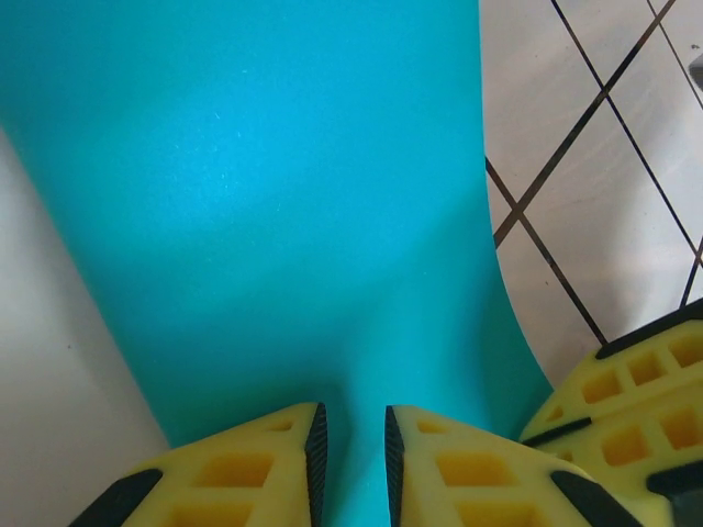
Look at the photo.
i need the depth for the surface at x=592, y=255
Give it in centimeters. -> 17.0cm
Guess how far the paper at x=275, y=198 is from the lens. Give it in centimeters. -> 9.7cm
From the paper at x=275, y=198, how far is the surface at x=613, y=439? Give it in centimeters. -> 9.9cm
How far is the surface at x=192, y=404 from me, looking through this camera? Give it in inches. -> 3.3in
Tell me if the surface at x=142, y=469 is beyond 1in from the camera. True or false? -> True
